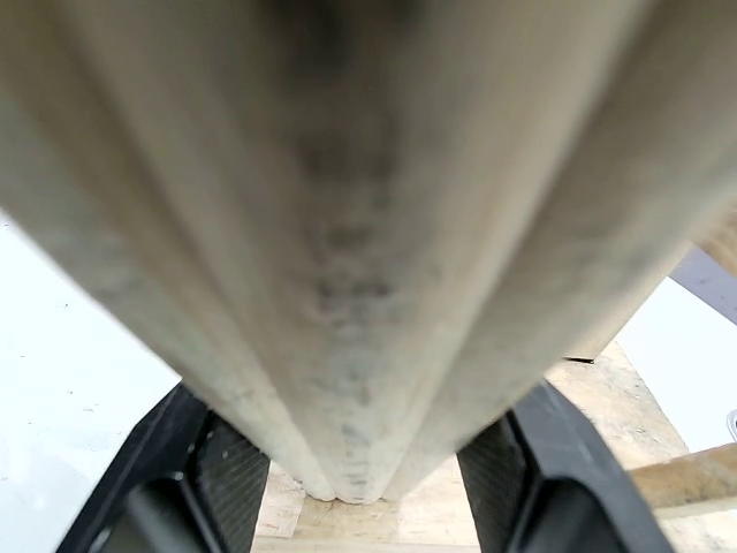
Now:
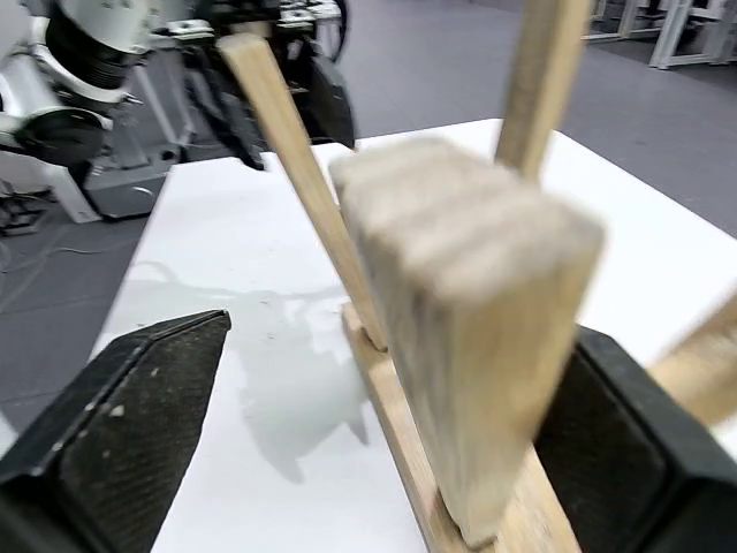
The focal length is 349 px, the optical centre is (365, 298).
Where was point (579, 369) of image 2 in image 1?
on the gripper
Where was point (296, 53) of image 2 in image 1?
out of view
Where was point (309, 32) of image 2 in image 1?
out of view
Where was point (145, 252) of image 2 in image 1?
out of view
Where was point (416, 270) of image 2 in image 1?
moved
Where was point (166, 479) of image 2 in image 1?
on the gripper
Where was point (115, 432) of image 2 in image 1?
on the gripper
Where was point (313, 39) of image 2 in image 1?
out of view
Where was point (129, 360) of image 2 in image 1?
on the gripper
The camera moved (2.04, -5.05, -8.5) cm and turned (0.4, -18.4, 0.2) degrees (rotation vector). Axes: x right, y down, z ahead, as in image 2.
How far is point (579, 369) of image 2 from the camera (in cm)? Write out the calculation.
Same point in image 1: it moves with the camera, so can't triangulate
Depth: about 6.4 cm
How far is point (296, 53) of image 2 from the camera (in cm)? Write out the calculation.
Same point in image 1: out of view, so can't triangulate
Depth: about 20.6 cm
